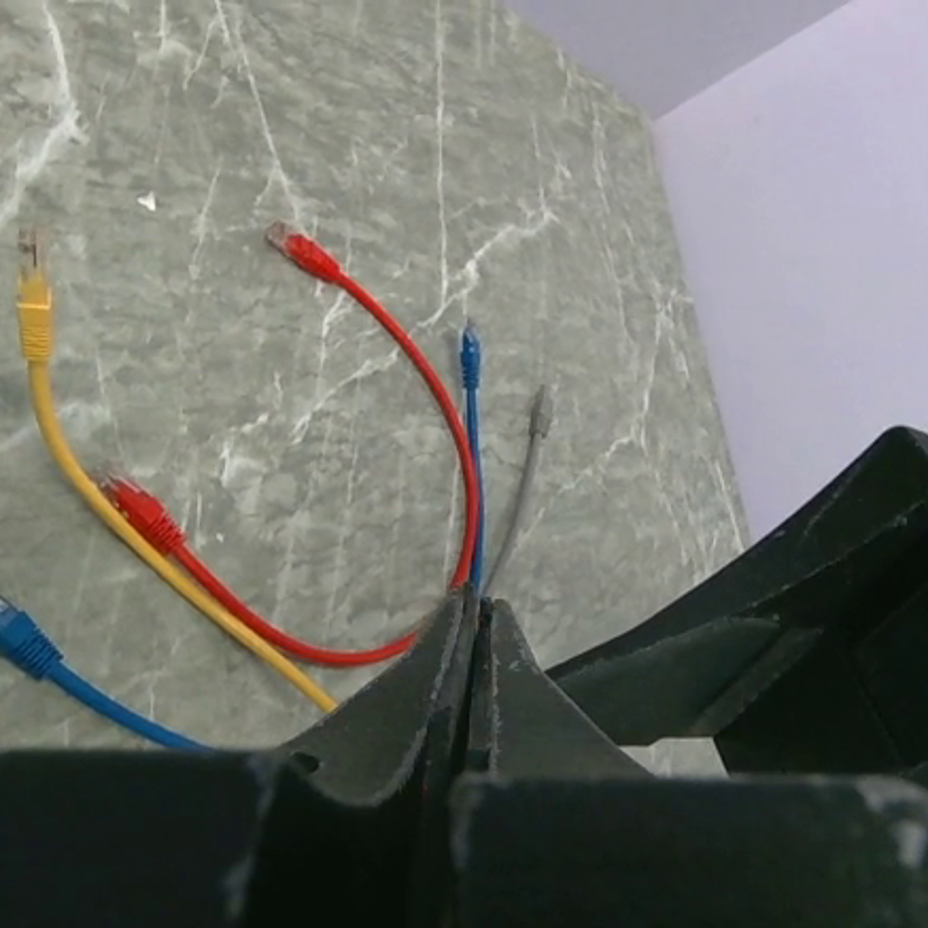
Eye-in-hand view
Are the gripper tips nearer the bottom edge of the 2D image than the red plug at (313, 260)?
yes
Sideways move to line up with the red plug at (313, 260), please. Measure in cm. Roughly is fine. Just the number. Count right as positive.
-11
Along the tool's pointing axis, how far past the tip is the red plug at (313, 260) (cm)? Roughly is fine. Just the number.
31
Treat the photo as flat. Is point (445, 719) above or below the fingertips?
below
